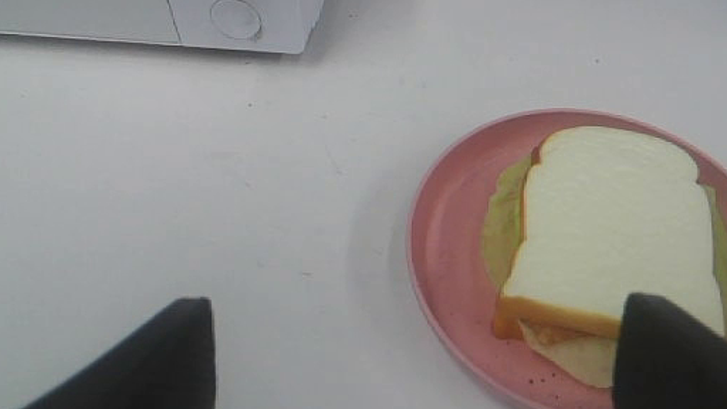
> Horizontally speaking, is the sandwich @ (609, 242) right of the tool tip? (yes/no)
Yes
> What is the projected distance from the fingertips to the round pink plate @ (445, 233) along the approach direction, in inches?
It's 11.2in.
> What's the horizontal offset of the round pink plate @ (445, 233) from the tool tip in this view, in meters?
Around 0.024m to the right.
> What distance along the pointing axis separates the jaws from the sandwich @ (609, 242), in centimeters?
Roughly 22.9cm.
